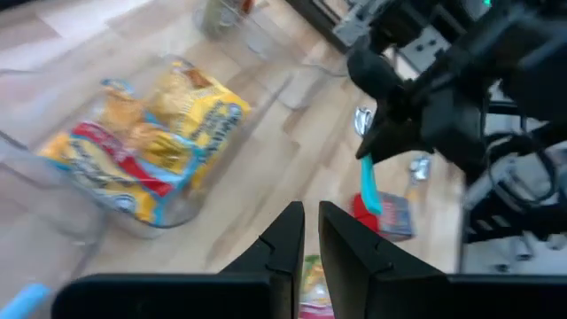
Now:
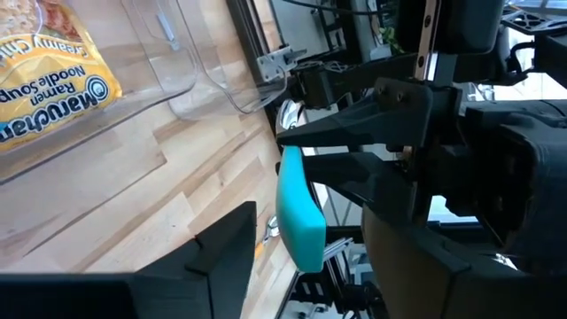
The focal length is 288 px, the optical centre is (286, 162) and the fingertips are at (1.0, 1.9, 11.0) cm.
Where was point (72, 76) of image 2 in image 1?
[218, 109]
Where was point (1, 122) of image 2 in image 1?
[199, 152]
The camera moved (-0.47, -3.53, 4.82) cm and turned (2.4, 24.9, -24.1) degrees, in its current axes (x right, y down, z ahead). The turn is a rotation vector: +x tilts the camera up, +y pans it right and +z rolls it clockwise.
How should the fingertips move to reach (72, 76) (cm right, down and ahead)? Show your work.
In image 1: (218, 109)
Lens distortion: small, but the point shifts too little to triangulate reliably
Depth by eye ~ 23.6 cm
Right of the camera ~ -17.8 cm
Down from the camera ~ -7.1 cm
From the fingertips = (right, down, depth) - fingertips = (-17.8, -7.1, 23.6) - (1.0, 1.9, 11.0) = (-18.8, -9.0, 12.6) cm
Between the fingers? no
